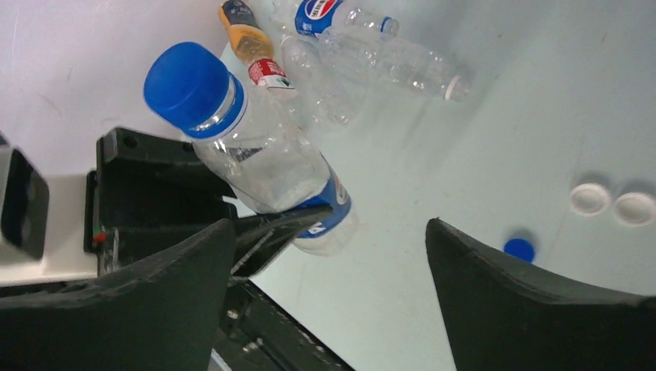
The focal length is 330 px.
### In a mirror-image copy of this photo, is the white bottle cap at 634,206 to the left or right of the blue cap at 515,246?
left

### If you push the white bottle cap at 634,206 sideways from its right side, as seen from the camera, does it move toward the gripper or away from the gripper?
toward the gripper

